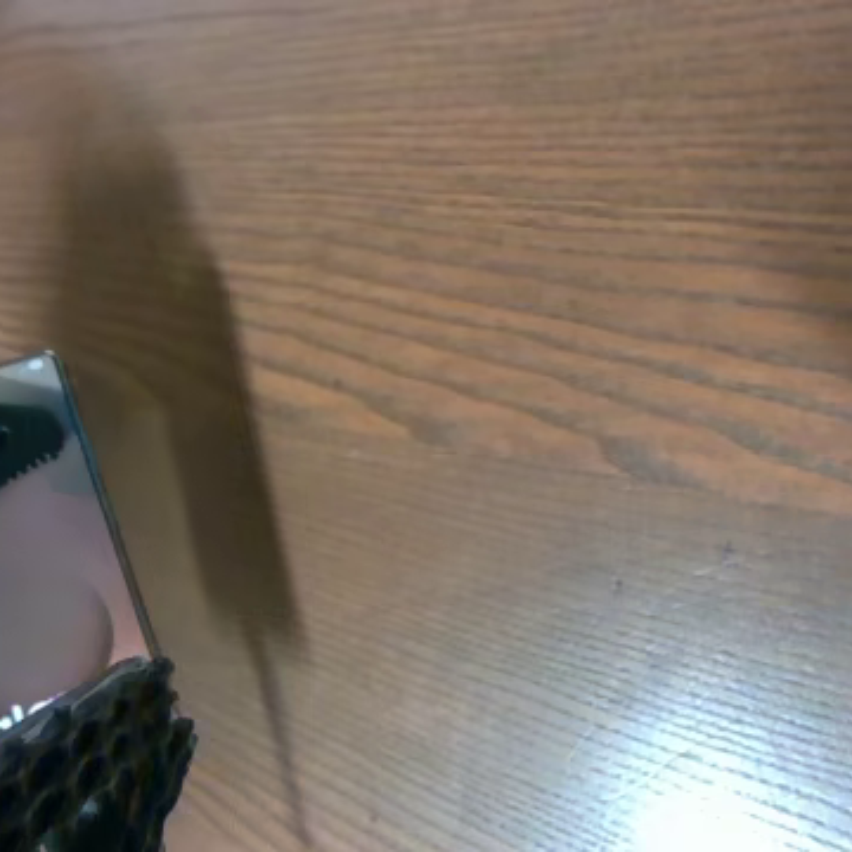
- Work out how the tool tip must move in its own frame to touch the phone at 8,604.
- Left: 18.4 centimeters; down: 9.9 centimeters; forward: 14.5 centimeters.
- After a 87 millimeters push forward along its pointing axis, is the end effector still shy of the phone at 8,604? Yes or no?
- Yes.
